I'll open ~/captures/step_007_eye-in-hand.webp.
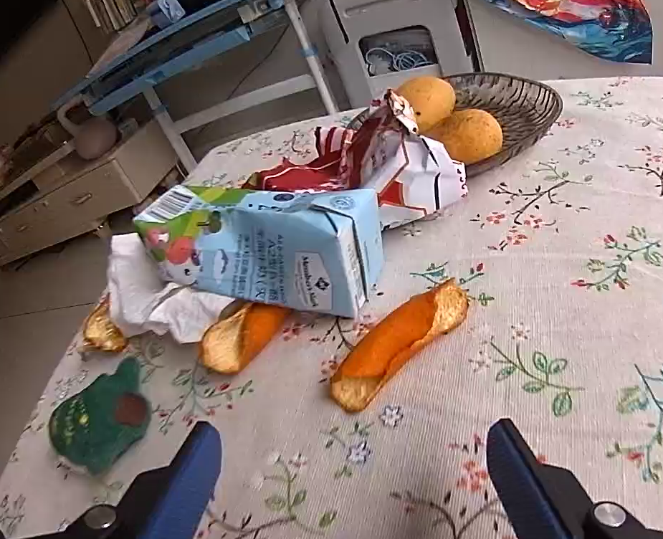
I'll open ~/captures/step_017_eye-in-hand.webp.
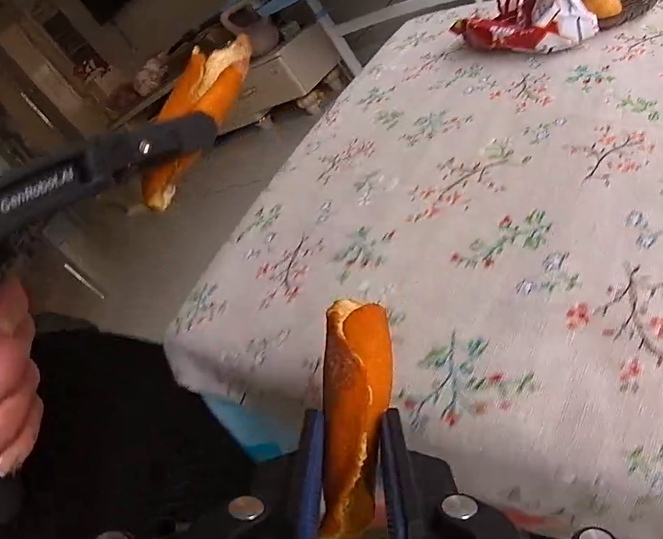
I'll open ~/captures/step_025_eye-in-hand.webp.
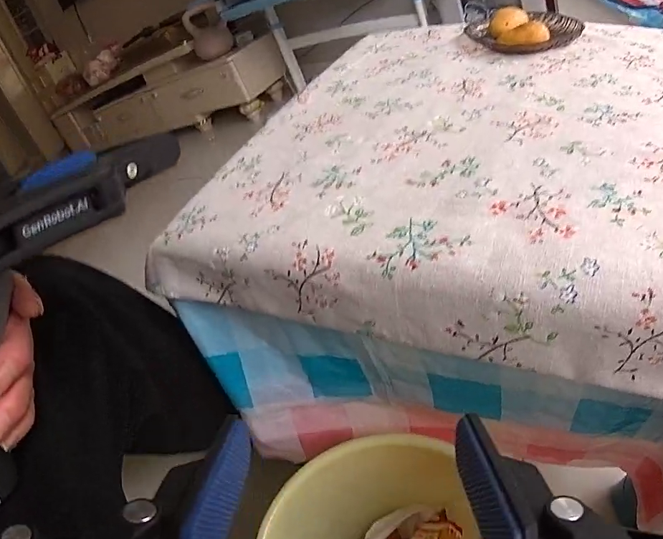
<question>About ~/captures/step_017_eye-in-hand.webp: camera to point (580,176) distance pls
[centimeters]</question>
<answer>20.2 cm</answer>
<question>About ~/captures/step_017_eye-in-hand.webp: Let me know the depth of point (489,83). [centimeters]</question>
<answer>31.3 cm</answer>
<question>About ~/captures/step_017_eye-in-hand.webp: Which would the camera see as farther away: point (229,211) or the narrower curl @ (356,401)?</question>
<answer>Point (229,211)</answer>
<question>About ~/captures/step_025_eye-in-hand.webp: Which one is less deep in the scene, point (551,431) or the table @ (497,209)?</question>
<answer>The table @ (497,209)</answer>
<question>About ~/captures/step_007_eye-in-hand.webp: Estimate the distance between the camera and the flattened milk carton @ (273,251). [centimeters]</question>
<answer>19.0 cm</answer>
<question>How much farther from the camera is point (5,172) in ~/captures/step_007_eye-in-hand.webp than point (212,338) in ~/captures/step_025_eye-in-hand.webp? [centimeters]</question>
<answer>132.4 cm</answer>
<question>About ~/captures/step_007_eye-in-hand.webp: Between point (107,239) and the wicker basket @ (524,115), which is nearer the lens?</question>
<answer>The wicker basket @ (524,115)</answer>
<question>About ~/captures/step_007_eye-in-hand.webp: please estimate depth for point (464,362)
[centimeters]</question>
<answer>15.9 cm</answer>
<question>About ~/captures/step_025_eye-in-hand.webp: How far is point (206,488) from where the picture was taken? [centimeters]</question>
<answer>8.1 cm</answer>
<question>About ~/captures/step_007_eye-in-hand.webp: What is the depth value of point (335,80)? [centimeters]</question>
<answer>122.9 cm</answer>
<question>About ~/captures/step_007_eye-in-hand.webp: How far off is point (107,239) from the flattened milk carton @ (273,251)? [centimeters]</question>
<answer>166.5 cm</answer>
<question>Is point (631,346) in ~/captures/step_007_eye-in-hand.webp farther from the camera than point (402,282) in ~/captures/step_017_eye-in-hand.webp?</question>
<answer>No</answer>
